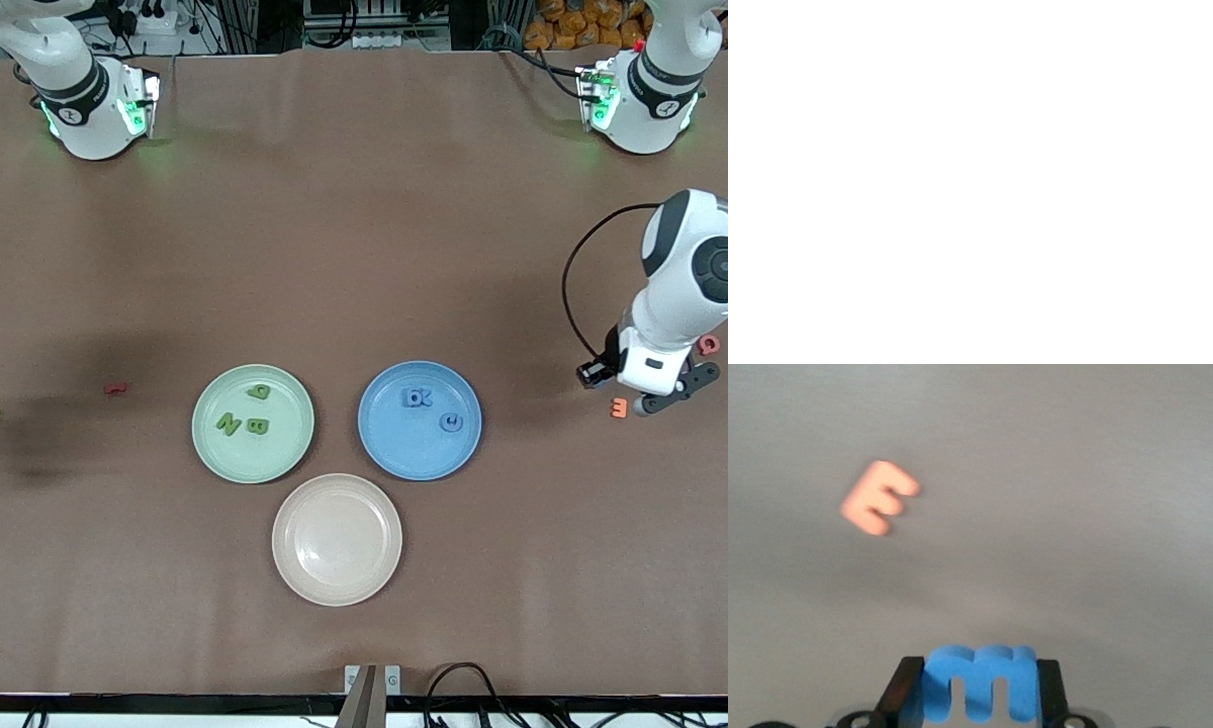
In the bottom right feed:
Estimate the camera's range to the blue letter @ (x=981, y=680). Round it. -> Roughly 15 centimeters.
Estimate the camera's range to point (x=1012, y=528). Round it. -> Roughly 23 centimeters.
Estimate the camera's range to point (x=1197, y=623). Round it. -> Roughly 24 centimeters.
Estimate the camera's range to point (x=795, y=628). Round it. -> Roughly 24 centimeters.
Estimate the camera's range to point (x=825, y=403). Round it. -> Roughly 22 centimeters.
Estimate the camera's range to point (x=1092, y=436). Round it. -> Roughly 22 centimeters.
